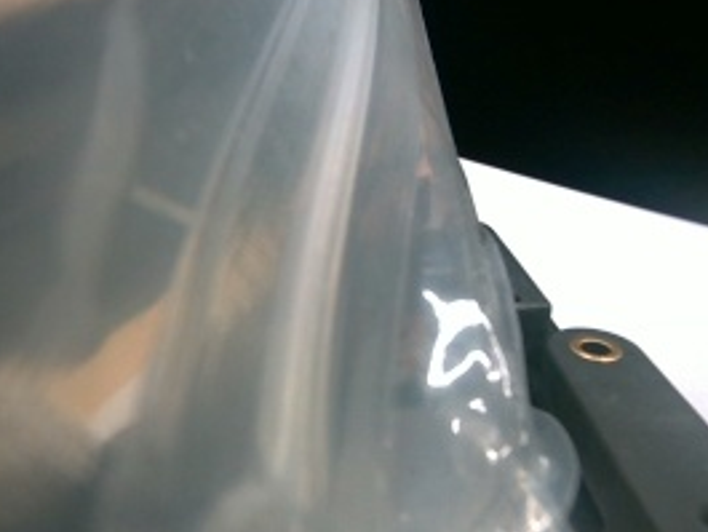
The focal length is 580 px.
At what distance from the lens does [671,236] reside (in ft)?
1.94

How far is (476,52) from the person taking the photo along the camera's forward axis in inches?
28.23

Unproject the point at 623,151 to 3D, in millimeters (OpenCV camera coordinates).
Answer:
(312, -133, 680)

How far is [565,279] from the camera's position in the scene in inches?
21.06

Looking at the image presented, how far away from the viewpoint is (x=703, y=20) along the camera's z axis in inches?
23.12

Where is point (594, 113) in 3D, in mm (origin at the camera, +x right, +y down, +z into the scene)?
(278, -176, 680)

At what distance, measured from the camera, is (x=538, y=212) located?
0.63 m

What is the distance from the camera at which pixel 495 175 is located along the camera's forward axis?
2.270 ft

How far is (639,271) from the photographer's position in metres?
0.55

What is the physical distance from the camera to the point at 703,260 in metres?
0.56

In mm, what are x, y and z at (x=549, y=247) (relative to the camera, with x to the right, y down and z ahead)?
(192, -18, 576)

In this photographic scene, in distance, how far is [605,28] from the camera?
0.63 metres
